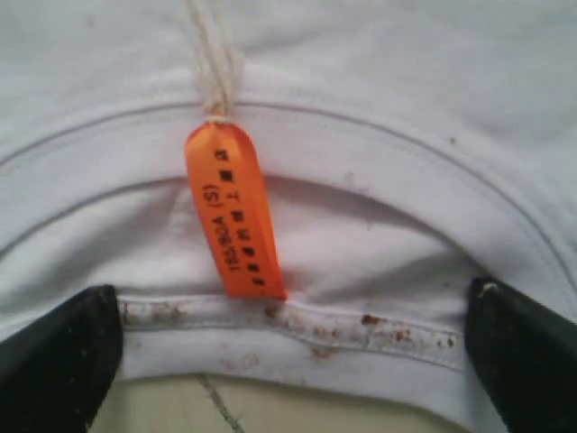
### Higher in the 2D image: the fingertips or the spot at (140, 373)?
the fingertips

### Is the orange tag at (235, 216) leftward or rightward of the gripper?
left

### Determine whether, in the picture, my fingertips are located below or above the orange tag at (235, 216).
below

